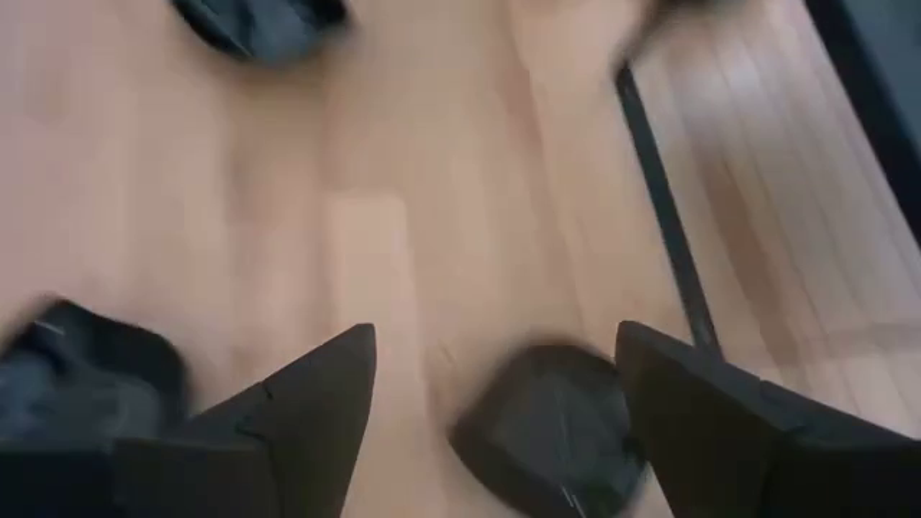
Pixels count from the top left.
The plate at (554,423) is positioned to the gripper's right.
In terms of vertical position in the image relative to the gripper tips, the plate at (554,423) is further down.
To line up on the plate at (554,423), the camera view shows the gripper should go down.
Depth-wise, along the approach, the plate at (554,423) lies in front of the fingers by 82 millimetres.
